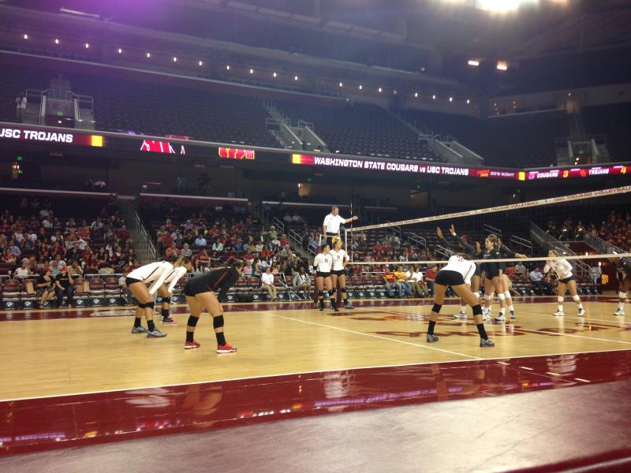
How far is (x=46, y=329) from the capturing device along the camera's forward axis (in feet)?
31.2

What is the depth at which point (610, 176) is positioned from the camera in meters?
30.0

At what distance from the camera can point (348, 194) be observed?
32188 mm

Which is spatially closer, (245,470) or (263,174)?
(245,470)

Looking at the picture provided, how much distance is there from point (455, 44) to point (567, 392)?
1331 inches

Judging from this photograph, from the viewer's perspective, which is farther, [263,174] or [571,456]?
[263,174]

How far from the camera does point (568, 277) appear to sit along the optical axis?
11656 mm

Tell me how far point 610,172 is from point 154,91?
2594 cm

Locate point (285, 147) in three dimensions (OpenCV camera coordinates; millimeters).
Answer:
(-1537, -4532, 26297)

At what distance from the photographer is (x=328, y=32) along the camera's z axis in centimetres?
3234

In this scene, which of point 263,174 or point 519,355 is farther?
point 263,174

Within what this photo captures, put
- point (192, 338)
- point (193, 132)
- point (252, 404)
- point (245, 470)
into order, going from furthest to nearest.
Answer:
point (193, 132), point (192, 338), point (252, 404), point (245, 470)

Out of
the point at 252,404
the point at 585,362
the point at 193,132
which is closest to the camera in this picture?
the point at 252,404

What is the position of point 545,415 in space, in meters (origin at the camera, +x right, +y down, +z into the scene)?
(1.55, 1.21, 3.49)

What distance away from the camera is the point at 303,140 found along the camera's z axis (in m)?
28.0

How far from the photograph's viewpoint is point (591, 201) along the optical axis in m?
32.0

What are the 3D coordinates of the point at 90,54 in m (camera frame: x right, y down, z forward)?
(-12.75, -10.34, 29.42)

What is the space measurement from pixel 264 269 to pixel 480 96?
2713 cm

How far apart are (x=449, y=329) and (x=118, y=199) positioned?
69.7 feet

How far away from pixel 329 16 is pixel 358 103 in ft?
22.3

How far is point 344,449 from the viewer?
9.43 ft

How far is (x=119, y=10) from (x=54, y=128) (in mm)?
11504

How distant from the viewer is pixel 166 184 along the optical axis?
2789 centimetres
